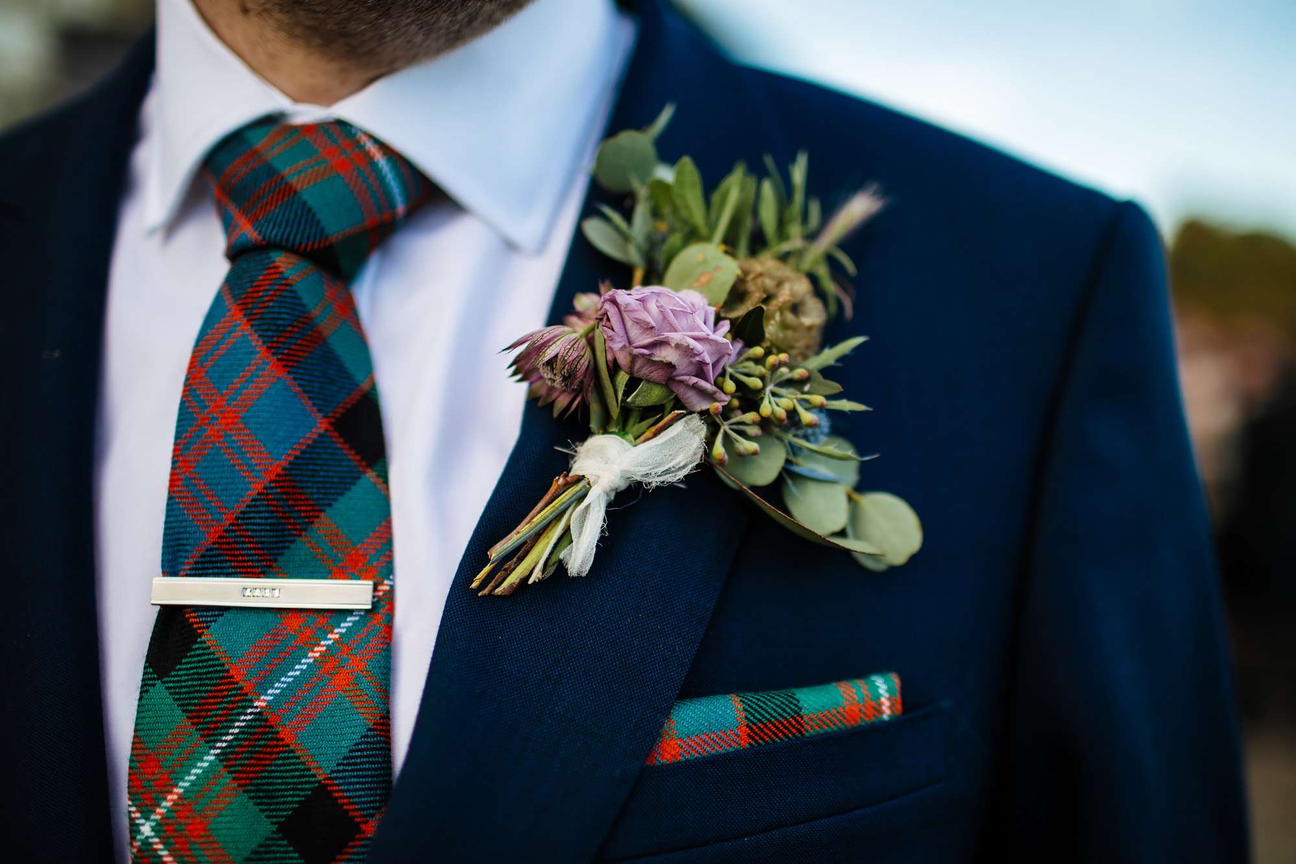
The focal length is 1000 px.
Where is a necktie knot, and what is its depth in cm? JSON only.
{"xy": [312, 191], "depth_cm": 29.8}
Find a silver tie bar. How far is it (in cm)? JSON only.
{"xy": [263, 592], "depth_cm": 26.0}
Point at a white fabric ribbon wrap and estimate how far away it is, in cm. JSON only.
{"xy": [622, 472], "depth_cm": 24.3}
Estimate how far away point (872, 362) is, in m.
0.312
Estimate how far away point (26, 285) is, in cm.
31.2
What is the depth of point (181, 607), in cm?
25.7
